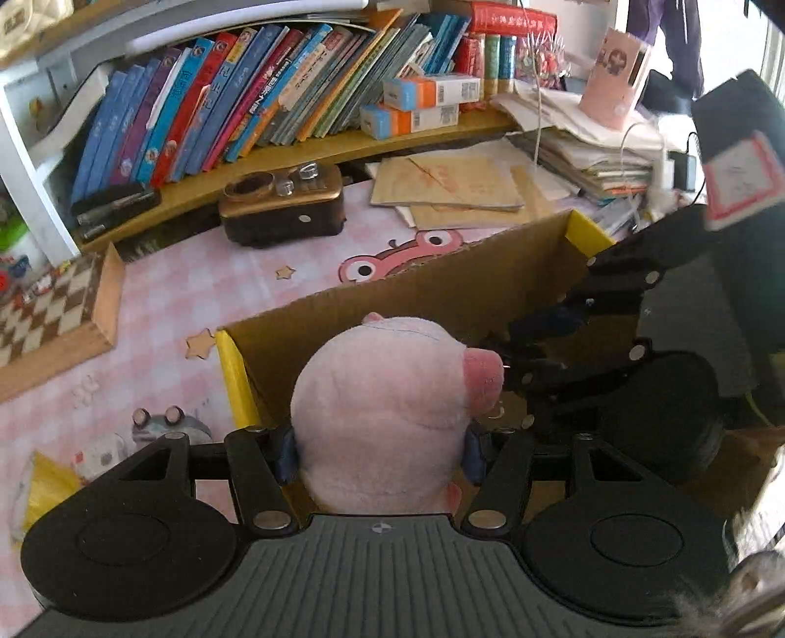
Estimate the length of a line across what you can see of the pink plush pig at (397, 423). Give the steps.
Actual span ≈ 5.7 cm
Opposite edges: (296, 383), (462, 449)
Span in the image = sqrt((462 - 296)^2 + (449 - 383)^2) = 179 px
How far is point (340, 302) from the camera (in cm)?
18.4
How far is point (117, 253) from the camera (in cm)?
36.9
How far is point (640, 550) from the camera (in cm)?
4.2
